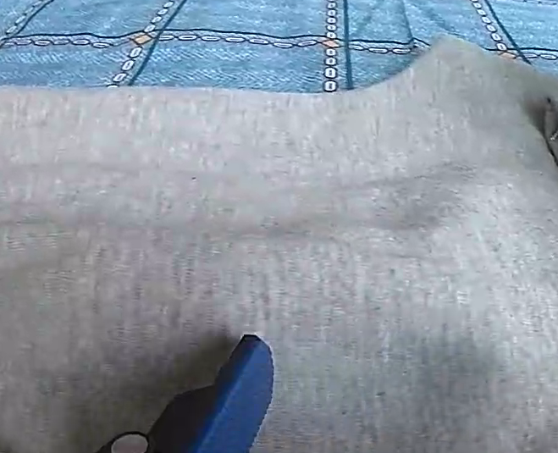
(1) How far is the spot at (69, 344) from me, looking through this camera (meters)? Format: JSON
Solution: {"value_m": 0.13}
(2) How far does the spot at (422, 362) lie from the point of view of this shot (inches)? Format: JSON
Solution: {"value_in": 6}
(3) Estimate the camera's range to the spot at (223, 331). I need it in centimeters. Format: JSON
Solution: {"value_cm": 14}
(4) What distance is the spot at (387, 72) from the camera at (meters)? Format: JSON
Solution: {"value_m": 0.30}
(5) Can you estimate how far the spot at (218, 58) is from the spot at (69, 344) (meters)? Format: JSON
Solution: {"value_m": 0.23}
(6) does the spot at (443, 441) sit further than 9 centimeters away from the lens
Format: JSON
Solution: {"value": true}
